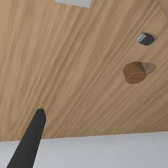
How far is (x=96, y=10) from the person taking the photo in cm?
27.6

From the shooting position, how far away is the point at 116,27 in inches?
12.06

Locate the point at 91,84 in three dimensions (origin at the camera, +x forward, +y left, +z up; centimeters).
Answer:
(42.2, -1.5, 0.0)

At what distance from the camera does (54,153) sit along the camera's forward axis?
0.596 metres

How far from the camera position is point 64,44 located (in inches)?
12.51

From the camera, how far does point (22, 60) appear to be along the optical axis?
33.2cm

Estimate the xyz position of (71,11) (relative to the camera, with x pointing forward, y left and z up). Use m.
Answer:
(0.272, 0.015, 0.092)

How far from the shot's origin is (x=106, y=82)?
428mm

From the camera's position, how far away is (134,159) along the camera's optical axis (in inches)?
26.50

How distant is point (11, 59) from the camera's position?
326mm

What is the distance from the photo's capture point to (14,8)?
0.257m
